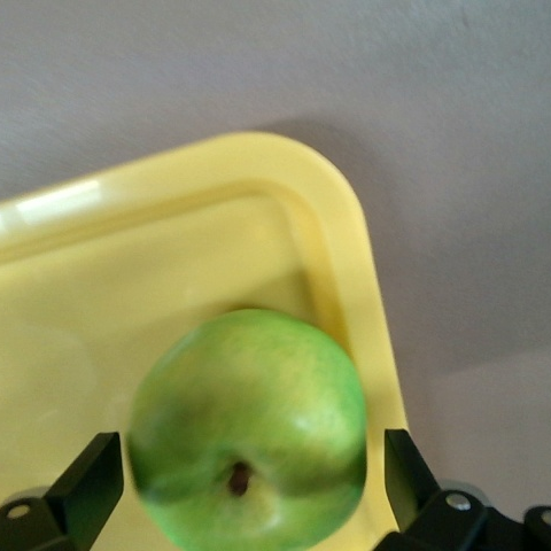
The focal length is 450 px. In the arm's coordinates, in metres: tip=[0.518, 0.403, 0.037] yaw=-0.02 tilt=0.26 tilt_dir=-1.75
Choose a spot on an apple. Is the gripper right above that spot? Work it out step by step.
Apple: at (248, 431)
Spot straight below the gripper: (253, 439)
Offset right in the picture ≈ 0.002 m
Offset up in the picture ≈ 0.027 m
Picture right, in the arm's axes = (cos(yaw), sin(yaw)) = (cos(-0.02), sin(-0.02)) = (1.000, -0.020)
Picture up, in the arm's axes = (-sin(yaw), cos(yaw)) = (0.020, 1.000)
Move = offset right · picture right + offset up · picture up = 0.002 · (1.000, -0.020) + 0.027 · (0.020, 1.000) = (0.003, 0.027) m
Target = tip + move = (0.518, 0.403) + (0.003, 0.027) = (0.521, 0.430) m
Distance to move = √(0.003² + 0.027²) = 0.027 m
Lined up (within 0.02 m)? 0.027 ≥ 0.02, so no
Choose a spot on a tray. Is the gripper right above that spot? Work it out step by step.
Tray: at (52, 293)
Spot straight below the gripper: (253, 439)
Offset right in the picture ≈ -0.081 m
Offset up in the picture ≈ 0.046 m
Picture right, in the arm's axes = (cos(yaw), sin(yaw)) = (cos(-0.02), sin(-0.02)) = (1.000, -0.020)
Picture up, in the arm's axes = (-sin(yaw), cos(yaw)) = (0.020, 1.000)
Move = offset right · picture right + offset up · picture up = -0.081 · (1.000, -0.020) + 0.046 · (0.020, 1.000) = (-0.080, 0.048) m
Target = tip + move = (0.518, 0.403) + (-0.080, 0.048) = (0.438, 0.451) m
Distance to move = √((-0.080)² + 0.048²) = 0.093 m
Lined up (within 0.02 m)? 0.093 ≥ 0.02, so no
